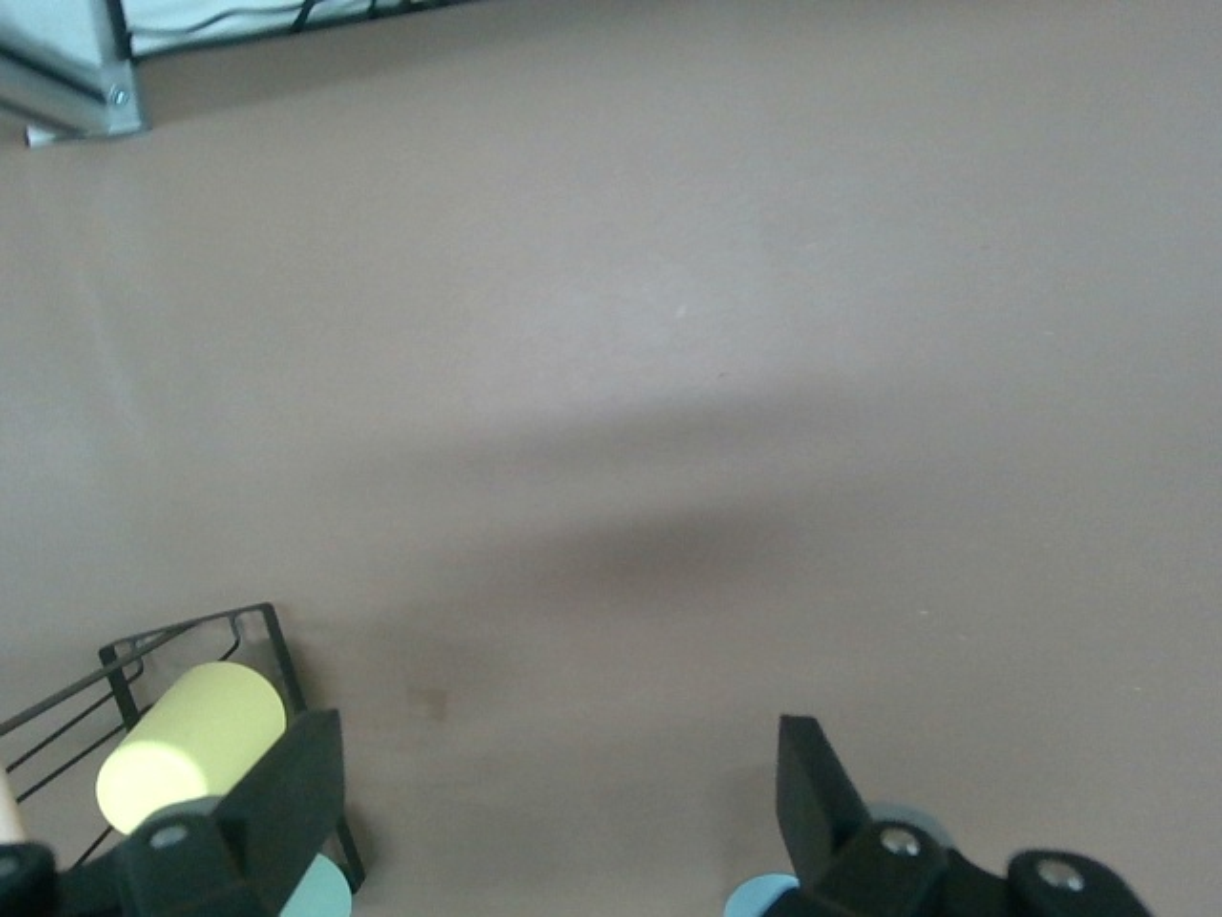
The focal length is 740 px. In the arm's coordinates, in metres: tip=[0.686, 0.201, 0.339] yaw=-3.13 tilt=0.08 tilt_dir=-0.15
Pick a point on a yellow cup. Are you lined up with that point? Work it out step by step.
Yellow cup: at (214, 725)
Where the gripper would land: (634, 497)
Offset right in the image: about -0.240 m
Offset up in the image: about -0.115 m
Image right, in the arm's axes = (cos(yaw), sin(yaw)) = (cos(-3.13), sin(-3.13)) = (-1.000, -0.012)
Image up, in the arm's axes = (-sin(yaw), cos(yaw)) = (0.012, -1.000)
Move = offset right * image right + offset up * image up = -0.240 * (-1.000, -0.012) + (-0.115) * (0.012, -1.000) = (0.239, 0.118) m
New position = tip + move = (0.686, 0.201) + (0.239, 0.118) = (0.925, 0.319) m
Length of the move = sqrt(0.239^2 + 0.118^2) = 0.267 m
Lined up (within 0.02 m)? 0.267 >= 0.02, so no
